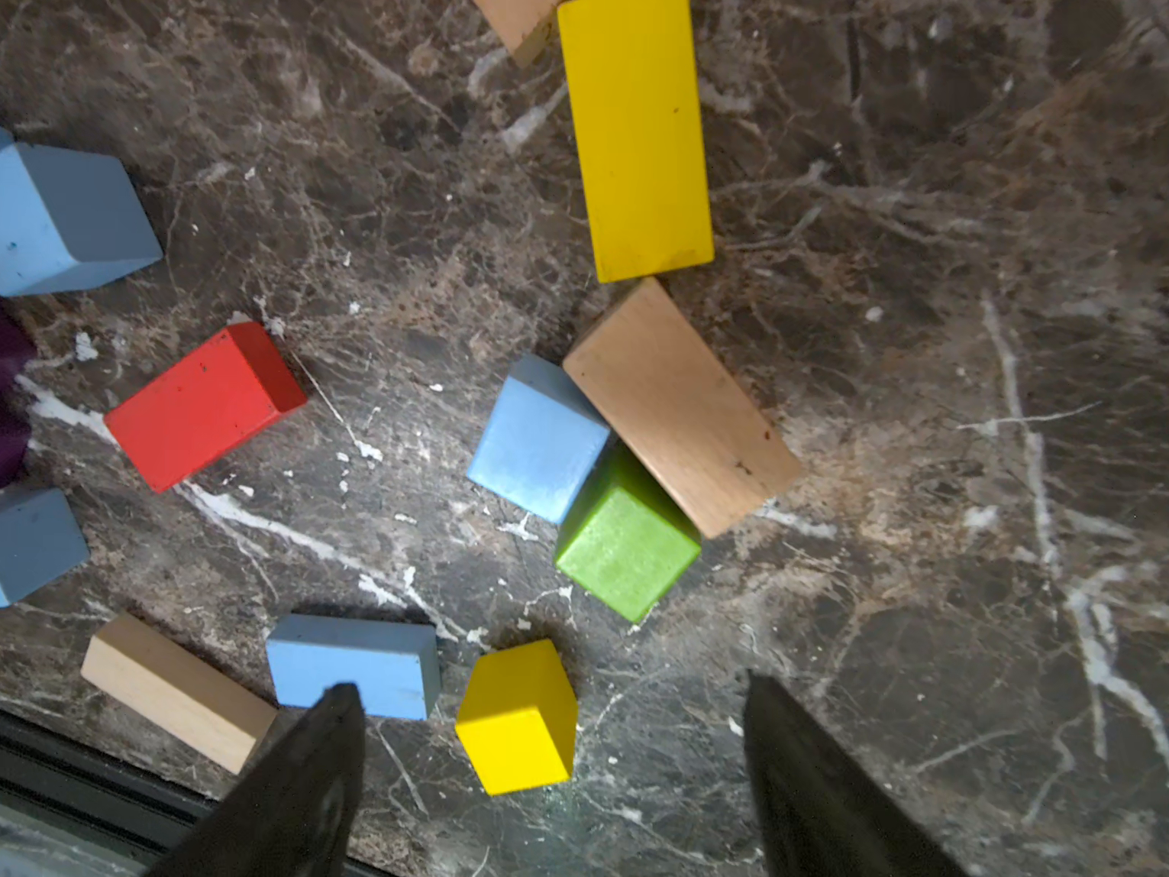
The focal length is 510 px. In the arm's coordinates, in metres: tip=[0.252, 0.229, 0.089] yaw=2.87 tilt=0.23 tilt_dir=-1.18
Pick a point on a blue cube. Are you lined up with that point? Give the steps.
Blue cube: pixel (539, 441)
Spot straight below the gripper: (581, 559)
Offset right in the image ≈ -0.011 m
Offset up in the image ≈ 0.032 m
Image right, in the arm's axes = (cos(yaw), sin(yaw)) = (cos(2.87), sin(2.87)) = (-0.963, 0.268)
Image up, in the arm's axes = (-sin(yaw), cos(yaw)) = (-0.268, -0.963)
Move = offset right * image right + offset up * image up = -0.011 * (-0.963, 0.268) + 0.032 * (-0.268, -0.963) = (0.002, -0.034) m
New position = tip + move = (0.252, 0.229) + (0.002, -0.034) = (0.254, 0.195) m
Distance to move = sqrt(0.002^2 + (-0.034)^2) = 0.034 m
Lined up (within 0.02 m)? 0.034 >= 0.02, so no
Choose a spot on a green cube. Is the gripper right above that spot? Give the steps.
Green cube: pixel (621, 543)
Spot straight below the gripper: (581, 559)
Offset right in the image ≈ 0.011 m
Offset up in the image ≈ 0.005 m
Image right, in the arm's axes = (cos(yaw), sin(yaw)) = (cos(2.87), sin(2.87)) = (-0.963, 0.268)
Image up, in the arm's axes = (-sin(yaw), cos(yaw)) = (-0.268, -0.963)
Move = offset right * image right + offset up * image up = 0.011 * (-0.963, 0.268) + 0.005 * (-0.268, -0.963) = (-0.012, -0.002) m
New position = tip + move = (0.252, 0.229) + (-0.012, -0.002) = (0.240, 0.227) m
Distance to move = sqrt((-0.012)^2 + (-0.002)^2) = 0.012 m
Lined up (within 0.02 m)? 0.012 < 0.02, so yes
